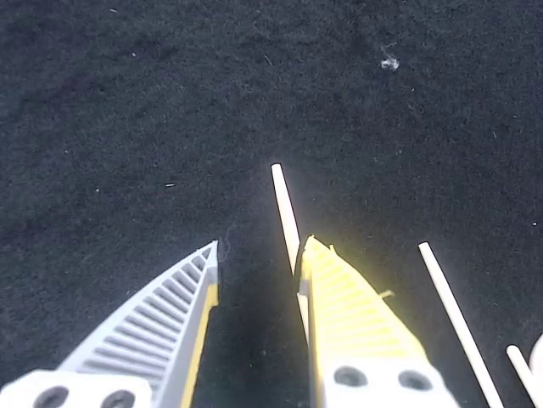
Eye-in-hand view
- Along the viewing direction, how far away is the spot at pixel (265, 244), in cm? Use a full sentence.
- The distance from the camera to the spot at pixel (265, 244) is 15.5 cm.
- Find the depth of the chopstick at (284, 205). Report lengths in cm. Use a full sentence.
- Measured from the camera, the chopstick at (284, 205) is 15.9 cm away.
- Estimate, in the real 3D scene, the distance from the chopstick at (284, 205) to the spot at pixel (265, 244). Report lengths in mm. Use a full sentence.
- The direct distance between the chopstick at (284, 205) and the spot at pixel (265, 244) works out to 18 mm.
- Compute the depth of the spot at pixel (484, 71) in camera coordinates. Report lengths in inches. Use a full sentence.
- The z-distance from the camera to the spot at pixel (484, 71) is 7.8 in.
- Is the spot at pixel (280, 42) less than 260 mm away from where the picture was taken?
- Yes.
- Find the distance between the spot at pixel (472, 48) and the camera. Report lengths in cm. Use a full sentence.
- In camera coordinates, the spot at pixel (472, 48) has a depth of 19.7 cm.
